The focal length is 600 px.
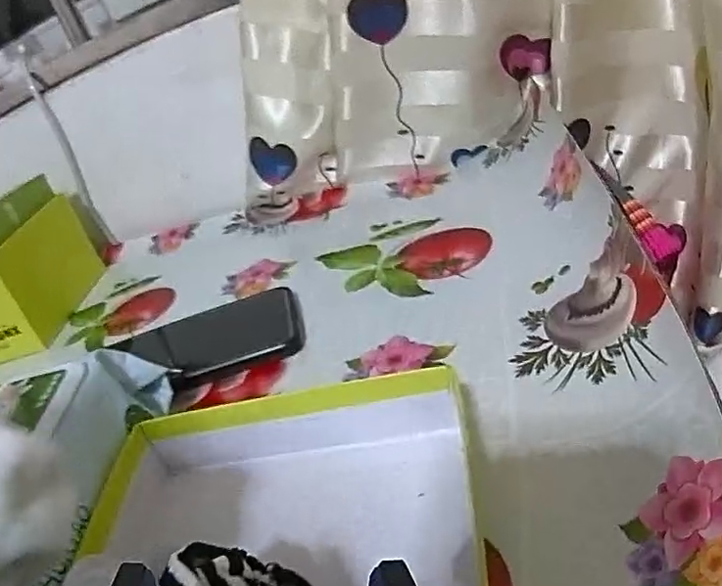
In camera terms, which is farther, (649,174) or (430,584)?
(649,174)

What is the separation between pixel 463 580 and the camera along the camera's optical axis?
0.191m

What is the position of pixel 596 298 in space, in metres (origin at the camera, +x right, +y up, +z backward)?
(0.118, 0.002, -0.288)

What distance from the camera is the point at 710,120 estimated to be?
15.84 inches

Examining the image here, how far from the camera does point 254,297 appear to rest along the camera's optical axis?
0.405 meters

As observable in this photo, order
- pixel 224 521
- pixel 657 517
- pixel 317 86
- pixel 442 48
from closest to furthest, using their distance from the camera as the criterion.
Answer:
pixel 657 517, pixel 224 521, pixel 442 48, pixel 317 86

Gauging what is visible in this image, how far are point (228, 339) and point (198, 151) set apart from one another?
0.263 metres

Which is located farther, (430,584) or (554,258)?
(554,258)

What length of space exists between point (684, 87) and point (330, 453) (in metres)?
0.411

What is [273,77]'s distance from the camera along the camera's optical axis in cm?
48.1

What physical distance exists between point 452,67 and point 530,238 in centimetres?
16.4

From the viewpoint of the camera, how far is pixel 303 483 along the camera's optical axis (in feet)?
0.826

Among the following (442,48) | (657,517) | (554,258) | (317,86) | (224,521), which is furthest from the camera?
(317,86)

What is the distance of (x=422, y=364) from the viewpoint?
1.015ft

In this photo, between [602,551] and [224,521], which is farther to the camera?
[224,521]

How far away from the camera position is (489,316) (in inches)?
12.97

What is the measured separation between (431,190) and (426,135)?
0.047m

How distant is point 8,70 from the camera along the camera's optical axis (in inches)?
21.81

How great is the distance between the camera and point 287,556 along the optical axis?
21.9cm

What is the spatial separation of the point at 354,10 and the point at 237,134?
0.181 metres

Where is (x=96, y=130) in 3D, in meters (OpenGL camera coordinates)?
(-0.255, 0.174, -0.553)

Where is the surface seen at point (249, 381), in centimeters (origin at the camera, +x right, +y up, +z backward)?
(-6.4, -5.0, -33.8)

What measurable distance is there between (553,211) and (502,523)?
0.718 feet
